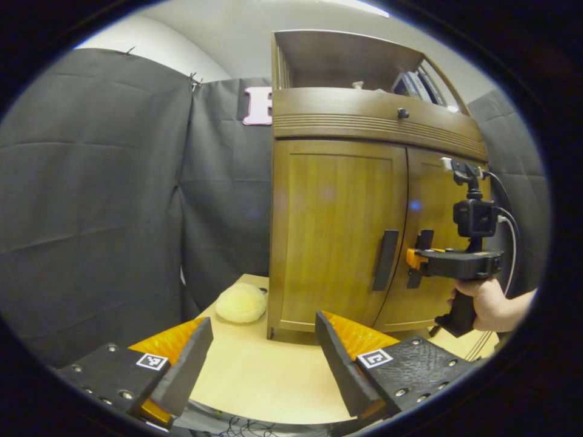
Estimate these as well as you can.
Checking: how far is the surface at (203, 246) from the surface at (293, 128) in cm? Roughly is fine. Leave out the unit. 85
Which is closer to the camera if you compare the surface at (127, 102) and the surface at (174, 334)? surface at (174, 334)
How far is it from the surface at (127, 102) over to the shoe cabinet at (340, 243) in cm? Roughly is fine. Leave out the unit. 102
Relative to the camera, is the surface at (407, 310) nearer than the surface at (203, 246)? yes
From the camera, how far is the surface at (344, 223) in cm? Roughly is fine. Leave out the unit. 40
